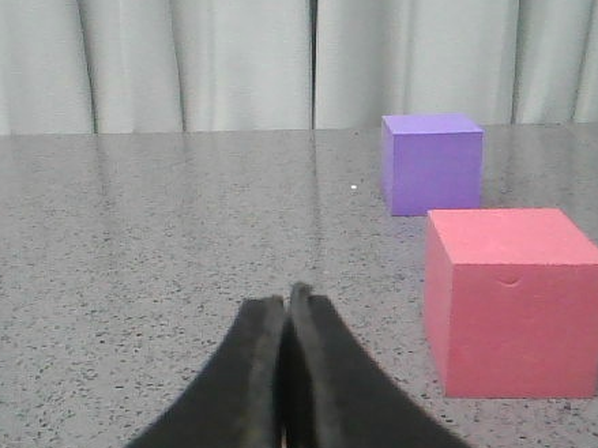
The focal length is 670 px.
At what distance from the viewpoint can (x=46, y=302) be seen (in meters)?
0.368

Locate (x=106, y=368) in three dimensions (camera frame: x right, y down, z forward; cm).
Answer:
(-8.7, 6.5, 30.9)

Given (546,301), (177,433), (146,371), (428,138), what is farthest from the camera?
(428,138)

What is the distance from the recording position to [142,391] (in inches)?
11.50

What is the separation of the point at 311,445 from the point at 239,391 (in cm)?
1.1

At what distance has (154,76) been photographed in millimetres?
675

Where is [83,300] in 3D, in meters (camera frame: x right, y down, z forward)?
(-0.118, 0.042, 0.370)

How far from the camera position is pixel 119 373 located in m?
0.304

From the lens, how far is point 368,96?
2.280 feet

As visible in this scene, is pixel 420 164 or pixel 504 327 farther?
pixel 420 164

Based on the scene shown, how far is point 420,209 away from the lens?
0.468 metres

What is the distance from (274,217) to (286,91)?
0.811 ft

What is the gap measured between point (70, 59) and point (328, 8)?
26.3 cm

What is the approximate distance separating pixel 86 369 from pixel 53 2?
45.8cm

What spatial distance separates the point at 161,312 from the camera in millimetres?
355

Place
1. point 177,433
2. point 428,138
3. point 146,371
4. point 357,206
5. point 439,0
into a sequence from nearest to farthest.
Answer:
point 177,433, point 146,371, point 428,138, point 357,206, point 439,0

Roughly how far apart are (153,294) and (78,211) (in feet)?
0.520

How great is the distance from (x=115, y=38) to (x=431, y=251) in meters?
0.480

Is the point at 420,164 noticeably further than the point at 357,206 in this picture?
No

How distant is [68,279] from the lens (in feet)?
1.292

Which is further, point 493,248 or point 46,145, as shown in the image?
point 46,145

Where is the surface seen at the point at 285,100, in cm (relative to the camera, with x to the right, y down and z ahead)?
(-1.4, -12.9, 69.0)

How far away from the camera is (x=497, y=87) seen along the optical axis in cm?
67.1
